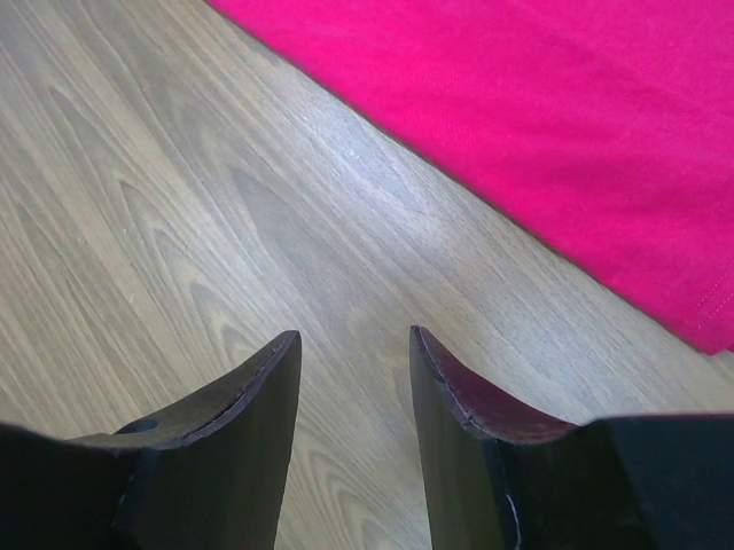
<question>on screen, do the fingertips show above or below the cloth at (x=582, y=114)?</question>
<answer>below</answer>
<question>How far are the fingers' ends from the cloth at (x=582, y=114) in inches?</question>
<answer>6.9 inches</answer>
